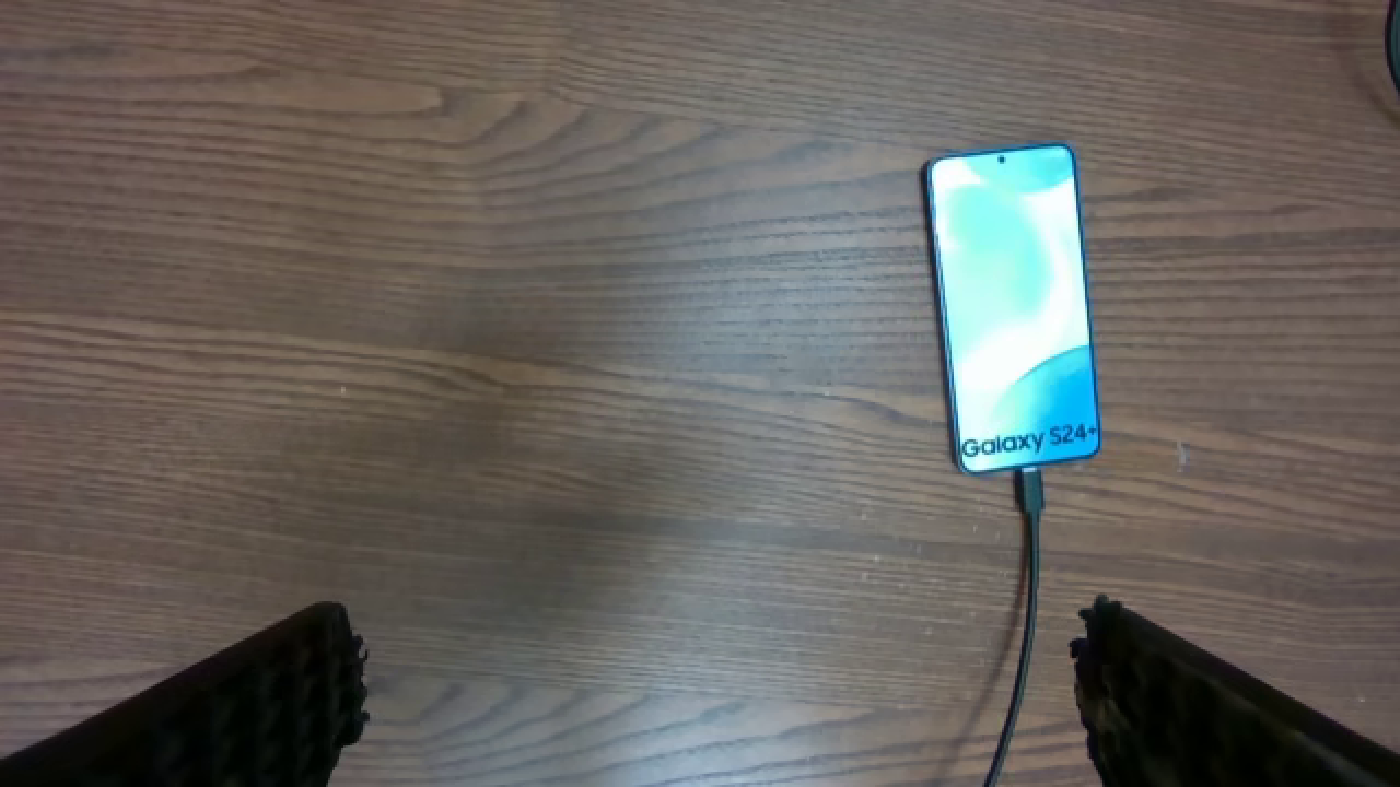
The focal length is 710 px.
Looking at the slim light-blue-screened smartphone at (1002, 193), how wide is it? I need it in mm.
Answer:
Approximately 72 mm.
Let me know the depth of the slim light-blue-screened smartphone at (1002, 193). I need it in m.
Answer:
The slim light-blue-screened smartphone at (1002, 193) sits about 0.344 m away.
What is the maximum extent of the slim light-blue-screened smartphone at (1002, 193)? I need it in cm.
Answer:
Estimated 15.5 cm.
